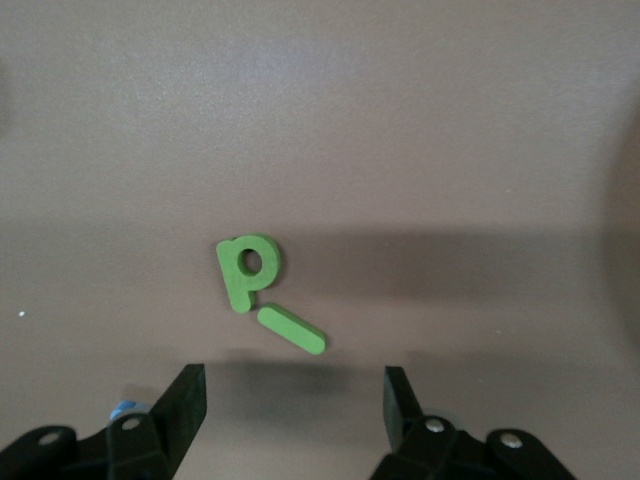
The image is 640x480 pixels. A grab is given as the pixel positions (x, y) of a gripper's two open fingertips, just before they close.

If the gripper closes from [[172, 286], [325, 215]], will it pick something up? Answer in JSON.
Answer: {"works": true}

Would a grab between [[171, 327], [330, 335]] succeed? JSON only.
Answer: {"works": false, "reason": "slips"}

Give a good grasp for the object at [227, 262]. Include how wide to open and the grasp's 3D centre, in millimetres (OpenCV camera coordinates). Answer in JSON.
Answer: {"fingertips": [[243, 200], [289, 375]], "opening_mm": 81, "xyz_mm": [-24, 22, 169]}

